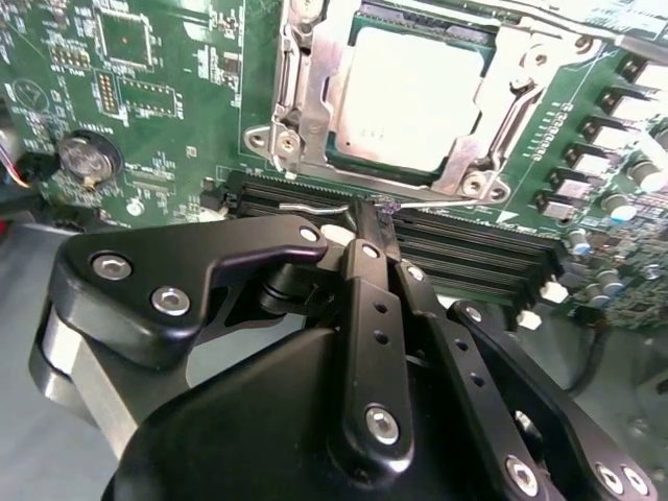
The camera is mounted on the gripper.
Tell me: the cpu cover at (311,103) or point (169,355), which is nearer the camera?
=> point (169,355)
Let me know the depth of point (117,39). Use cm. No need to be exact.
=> approx. 13 centimeters
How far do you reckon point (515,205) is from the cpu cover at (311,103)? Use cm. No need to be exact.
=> approx. 9 centimeters
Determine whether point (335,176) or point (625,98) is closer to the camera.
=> point (625,98)
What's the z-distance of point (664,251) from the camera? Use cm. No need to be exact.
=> approx. 17 centimeters
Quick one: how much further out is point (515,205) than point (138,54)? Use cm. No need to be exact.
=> approx. 3 centimeters
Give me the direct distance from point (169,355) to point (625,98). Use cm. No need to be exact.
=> approx. 14 centimeters
